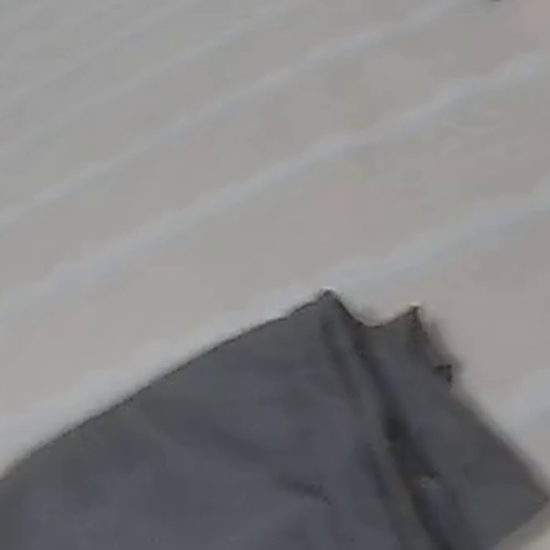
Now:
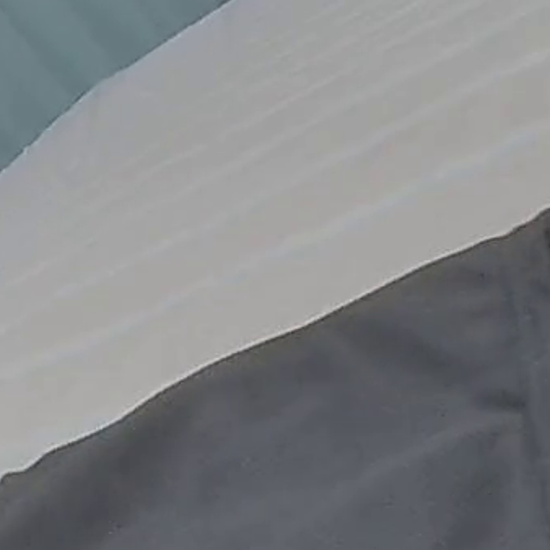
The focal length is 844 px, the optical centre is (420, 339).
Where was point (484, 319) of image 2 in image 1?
[276, 408]
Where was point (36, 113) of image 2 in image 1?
out of view
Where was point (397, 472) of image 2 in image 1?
out of view
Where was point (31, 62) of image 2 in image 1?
out of view
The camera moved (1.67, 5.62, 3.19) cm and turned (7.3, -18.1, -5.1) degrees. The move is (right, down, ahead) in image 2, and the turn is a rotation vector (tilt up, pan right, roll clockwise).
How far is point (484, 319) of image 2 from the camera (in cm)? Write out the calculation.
Match in image 1: (276, 408)
Lens distortion: small
Without the rotation = (276, 408) rotated by (-7.3, 18.1, 5.1) degrees = (534, 517)
Disparity in y = 517 - 319 = 198 px
Pixels from centre = 517 - 339 = 178 px
Depth = (focal length · move down - pixels from centre · move ahead) / disparity = (844 · 5.62 - 178 · 3.19) / 198 = (4743.28 - 567.82) / 198 = 4175.46 / 198 = 21.1 cm
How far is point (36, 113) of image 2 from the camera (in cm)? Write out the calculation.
Match in image 1: out of view, so can't triangulate
Estimated depth ≈ 206.1 cm
